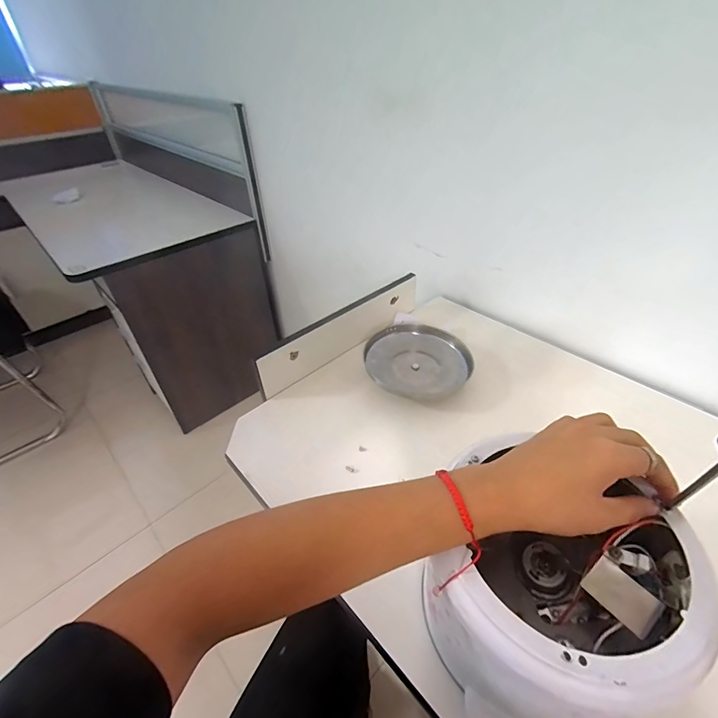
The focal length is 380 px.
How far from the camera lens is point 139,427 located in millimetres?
1589

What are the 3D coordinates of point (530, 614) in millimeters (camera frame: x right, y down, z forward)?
(145, 216, 318)

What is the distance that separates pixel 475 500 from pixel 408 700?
0.908 meters

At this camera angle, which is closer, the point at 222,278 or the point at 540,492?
the point at 540,492

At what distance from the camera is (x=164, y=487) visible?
5.786ft

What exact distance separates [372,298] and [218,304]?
921 mm

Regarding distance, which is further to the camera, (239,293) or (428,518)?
(239,293)

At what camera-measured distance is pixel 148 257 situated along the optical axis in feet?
3.782

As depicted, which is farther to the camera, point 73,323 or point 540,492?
point 73,323

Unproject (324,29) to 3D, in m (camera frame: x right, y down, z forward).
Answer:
(-0.115, -1.088, 1.241)

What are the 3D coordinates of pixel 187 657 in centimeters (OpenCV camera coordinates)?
(-11.0, 19.2, 24.2)

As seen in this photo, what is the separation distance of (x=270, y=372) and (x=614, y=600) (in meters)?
0.514

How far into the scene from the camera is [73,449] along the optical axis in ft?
4.901

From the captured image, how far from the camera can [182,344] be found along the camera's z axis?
4.865 ft

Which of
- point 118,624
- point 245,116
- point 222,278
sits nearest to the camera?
point 118,624

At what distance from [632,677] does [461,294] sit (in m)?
0.722

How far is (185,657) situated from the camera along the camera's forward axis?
0.240 meters

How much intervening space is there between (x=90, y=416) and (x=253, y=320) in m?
0.722

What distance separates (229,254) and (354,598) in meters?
1.193

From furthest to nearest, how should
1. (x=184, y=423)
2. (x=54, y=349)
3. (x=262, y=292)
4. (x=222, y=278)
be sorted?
1. (x=54, y=349)
2. (x=184, y=423)
3. (x=262, y=292)
4. (x=222, y=278)

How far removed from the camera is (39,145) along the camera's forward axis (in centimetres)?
201.0

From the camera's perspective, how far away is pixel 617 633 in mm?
284

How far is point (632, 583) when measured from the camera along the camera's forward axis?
0.293m
